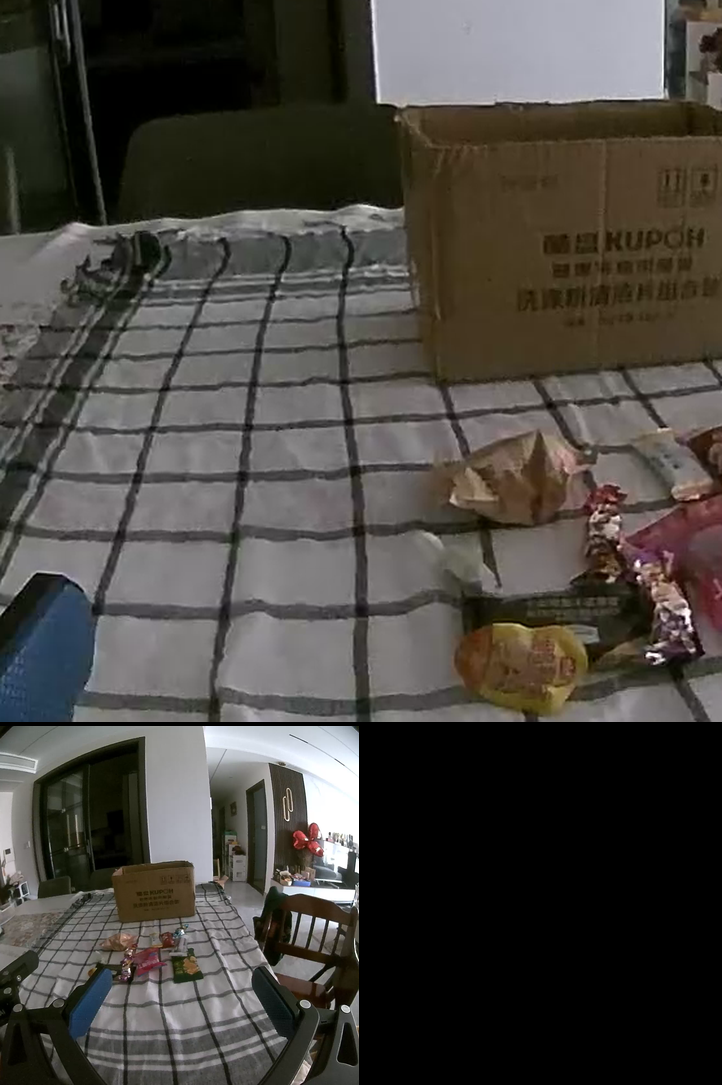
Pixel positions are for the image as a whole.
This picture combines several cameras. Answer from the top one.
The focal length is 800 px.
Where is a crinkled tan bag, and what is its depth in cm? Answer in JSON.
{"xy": [514, 476], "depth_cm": 35.6}
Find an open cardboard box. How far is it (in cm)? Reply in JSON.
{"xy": [591, 244], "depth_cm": 45.5}
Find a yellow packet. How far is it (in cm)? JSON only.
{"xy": [522, 666], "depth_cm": 26.4}
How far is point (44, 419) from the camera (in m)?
0.47
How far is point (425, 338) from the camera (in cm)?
48.9
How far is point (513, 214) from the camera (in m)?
0.44
